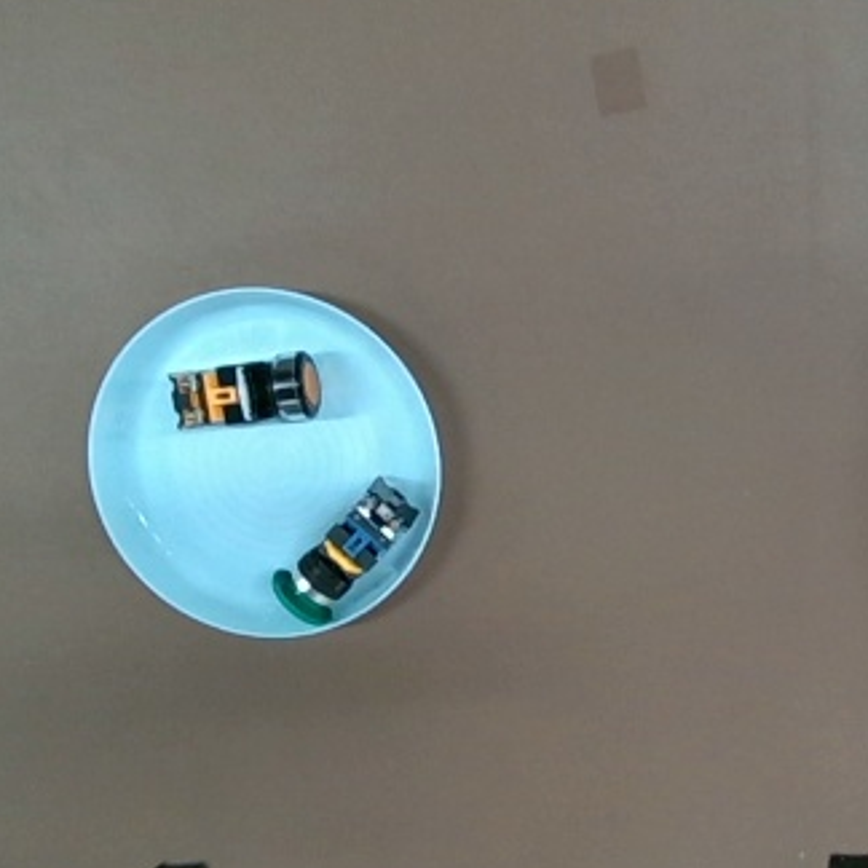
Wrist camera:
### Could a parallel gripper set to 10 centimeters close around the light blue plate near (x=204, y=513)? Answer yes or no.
No

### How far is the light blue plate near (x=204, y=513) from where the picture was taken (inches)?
22.0 inches

